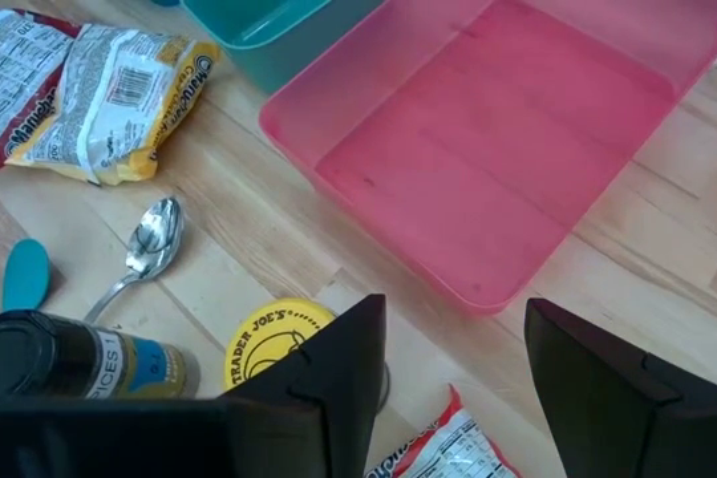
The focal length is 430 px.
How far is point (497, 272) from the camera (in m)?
0.275
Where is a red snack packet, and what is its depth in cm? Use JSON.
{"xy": [437, 445], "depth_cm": 21.5}
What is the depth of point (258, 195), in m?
0.312
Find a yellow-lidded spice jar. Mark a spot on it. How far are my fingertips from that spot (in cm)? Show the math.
Where the fingertips would meet: at (459, 315), depth: about 10.9 cm
Yellow-lidded spice jar: at (275, 340), depth: about 16.0 cm
Forward = object depth - fingertip depth = 16.0 - 10.9 = 5.1 cm
Right of the fingertips: about -6.4 cm
Down from the fingertips: about 1.8 cm
Total distance = sqrt(forward^2 + right^2 + down^2) = sqrt(5.1^2 + (-6.4)^2 + 1.8^2) = 8.4 cm
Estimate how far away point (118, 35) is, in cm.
32.3
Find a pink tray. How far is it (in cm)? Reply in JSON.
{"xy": [523, 146], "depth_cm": 30.9}
